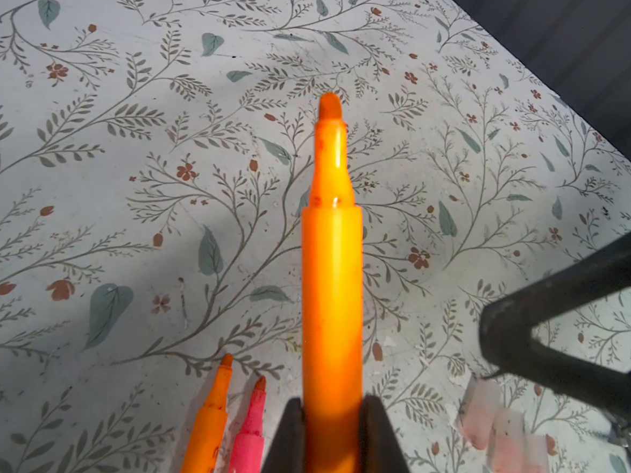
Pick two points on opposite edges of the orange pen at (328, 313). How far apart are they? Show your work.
Actual size: about 1.4 cm
Endpoints: (302, 313), (362, 313)
Apparent size = 362 - 302 = 60 px
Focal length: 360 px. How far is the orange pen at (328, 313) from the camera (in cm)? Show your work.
Depth = focal length * actual size / apparent size = 360 * 1.4 / 60 = 8.4 cm
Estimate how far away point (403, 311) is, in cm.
25.6
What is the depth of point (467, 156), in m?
0.364
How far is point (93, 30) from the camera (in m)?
0.282
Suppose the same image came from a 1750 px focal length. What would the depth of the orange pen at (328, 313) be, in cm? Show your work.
Depth = focal length * actual size / apparent size = 1750 * 1.4 / 60 = 40.8 cm
